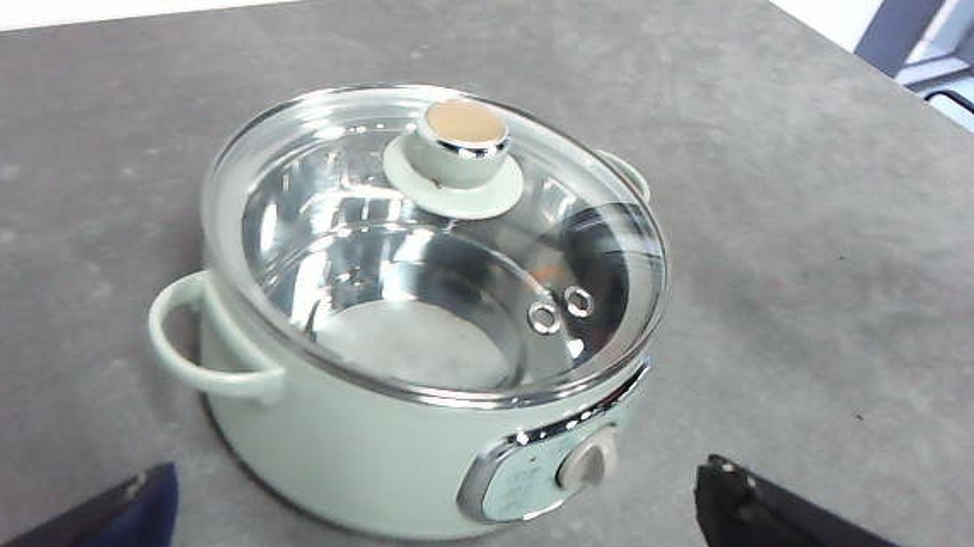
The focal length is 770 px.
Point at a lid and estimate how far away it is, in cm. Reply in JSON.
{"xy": [437, 246], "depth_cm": 48.8}
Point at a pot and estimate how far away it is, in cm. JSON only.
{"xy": [430, 288], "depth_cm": 51.2}
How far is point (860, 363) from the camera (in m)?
0.59
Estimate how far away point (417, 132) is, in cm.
35.6
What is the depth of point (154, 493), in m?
0.12
